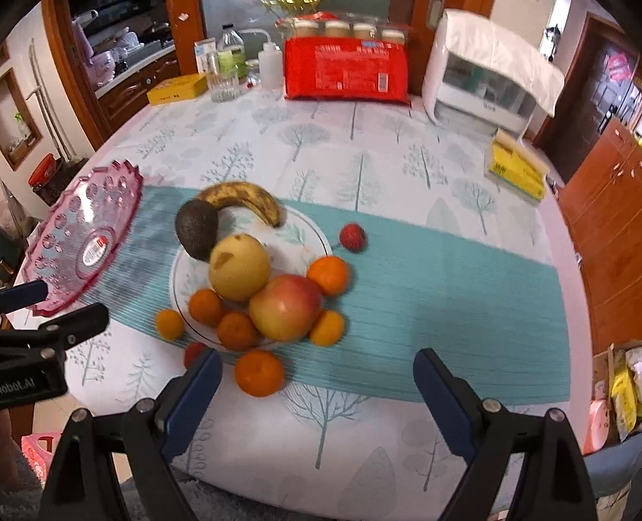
Do you see an apple anywhere? Yes or no?
yes
Find the depth of the avocado.
about 28.0 centimetres
Depth to the pear, please.
about 24.5 centimetres
I want to know how far the spot at column 499, row 202 is from the camera.
about 39.5 centimetres
Would you say the spot at column 192, row 184 or the spot at column 190, row 386 is farther from the camera?
the spot at column 192, row 184
The yellow pack at pixel column 516, row 168 or the spot at column 397, row 304: which one is nearer the camera?
the spot at column 397, row 304
